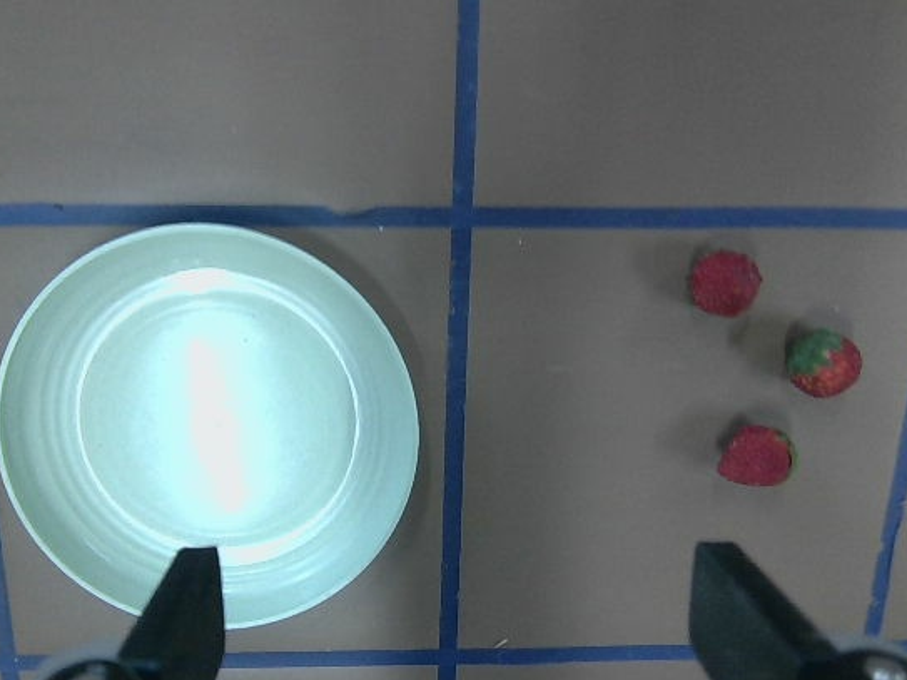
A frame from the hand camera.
### Are my finger tips less than 5 inches off from the plate @ [202, 390]? True or false?
false

### In the wrist view, how should the gripper be shifted to sit in line with the strawberry @ [822, 358], in inches? Use a full sentence.
Centering the claw on the strawberry @ [822, 358] means moving it 7.2 inches to the right and 0.1 inches up.

